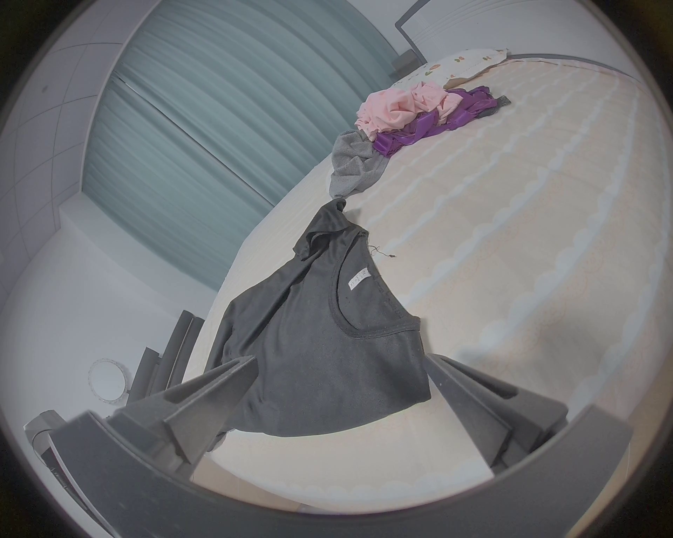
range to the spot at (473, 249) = 14.5 cm
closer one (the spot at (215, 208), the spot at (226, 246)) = the spot at (215, 208)
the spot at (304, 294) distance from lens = 29.2 cm
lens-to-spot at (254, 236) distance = 113.2 cm
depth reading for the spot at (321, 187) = 63.2 cm
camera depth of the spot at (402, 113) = 30.8 cm
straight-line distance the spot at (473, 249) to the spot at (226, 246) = 219.4 cm
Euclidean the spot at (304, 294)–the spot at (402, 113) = 43.0 cm
